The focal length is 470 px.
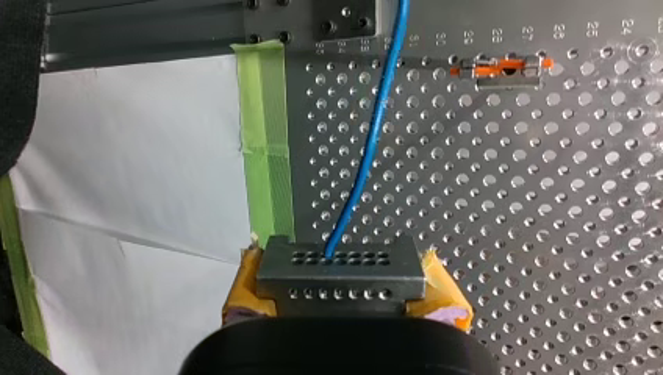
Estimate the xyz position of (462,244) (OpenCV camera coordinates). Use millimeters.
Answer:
(104, 36, 383)

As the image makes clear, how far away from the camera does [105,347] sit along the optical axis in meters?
0.645

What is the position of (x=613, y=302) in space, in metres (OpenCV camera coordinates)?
(0.205, 0.075, 0.347)

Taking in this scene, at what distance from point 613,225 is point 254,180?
0.987ft

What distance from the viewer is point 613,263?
1.117 ft

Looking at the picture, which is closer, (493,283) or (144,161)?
(493,283)

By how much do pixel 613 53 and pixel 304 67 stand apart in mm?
229

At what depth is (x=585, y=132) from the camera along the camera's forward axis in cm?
32.9

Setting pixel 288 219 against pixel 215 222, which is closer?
pixel 288 219

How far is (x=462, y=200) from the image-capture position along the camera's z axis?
0.376 metres

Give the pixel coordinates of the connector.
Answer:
(341, 264)

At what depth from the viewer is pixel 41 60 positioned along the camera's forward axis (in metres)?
0.544

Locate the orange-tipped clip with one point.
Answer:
(501, 67)

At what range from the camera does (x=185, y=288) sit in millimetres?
532

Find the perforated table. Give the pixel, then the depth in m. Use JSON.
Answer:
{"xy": [563, 235], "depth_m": 0.350}

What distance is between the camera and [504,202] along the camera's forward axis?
0.361m

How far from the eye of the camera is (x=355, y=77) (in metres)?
0.386

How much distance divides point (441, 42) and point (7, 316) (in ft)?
2.395

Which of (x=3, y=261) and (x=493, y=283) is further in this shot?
(x=3, y=261)

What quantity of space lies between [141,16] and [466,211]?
36.7 centimetres
